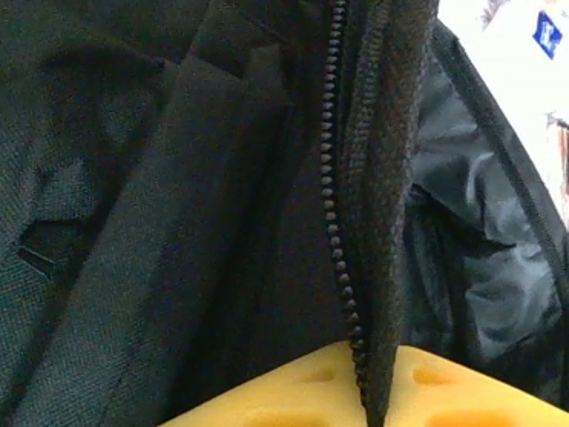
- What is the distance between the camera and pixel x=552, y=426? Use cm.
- ~6.5 centimeters
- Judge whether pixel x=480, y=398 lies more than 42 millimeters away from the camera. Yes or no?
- Yes
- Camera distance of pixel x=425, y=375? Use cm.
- ~8.0 centimeters
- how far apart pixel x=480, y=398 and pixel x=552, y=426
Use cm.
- ~0.9 centimeters
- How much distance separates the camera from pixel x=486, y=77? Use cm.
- ~42.5 centimeters
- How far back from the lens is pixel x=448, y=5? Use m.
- ~0.417 meters
